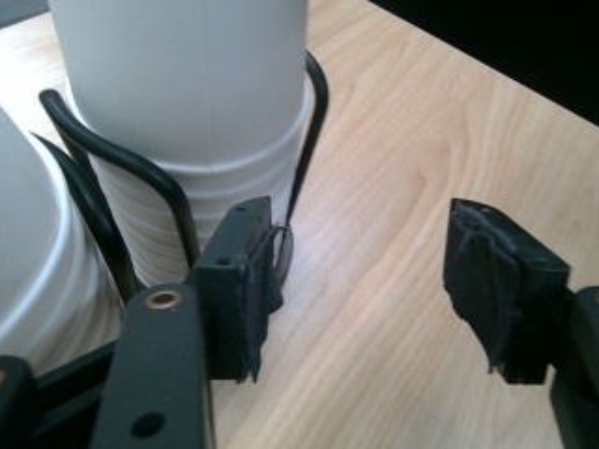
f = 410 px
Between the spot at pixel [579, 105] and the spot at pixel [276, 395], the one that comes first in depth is the spot at pixel [276, 395].
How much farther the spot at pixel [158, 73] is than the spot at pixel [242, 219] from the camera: 0.022 metres.
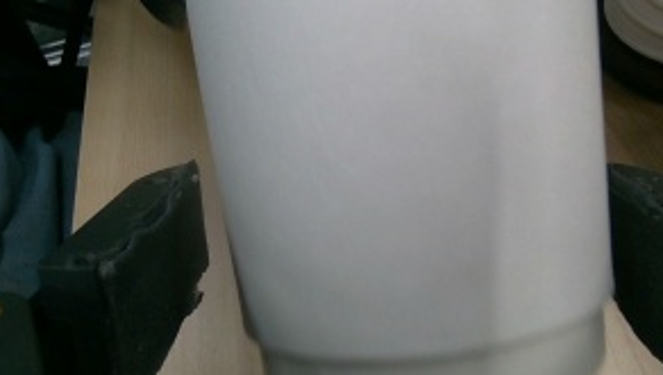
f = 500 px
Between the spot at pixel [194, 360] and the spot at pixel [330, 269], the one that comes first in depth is the spot at pixel [330, 269].
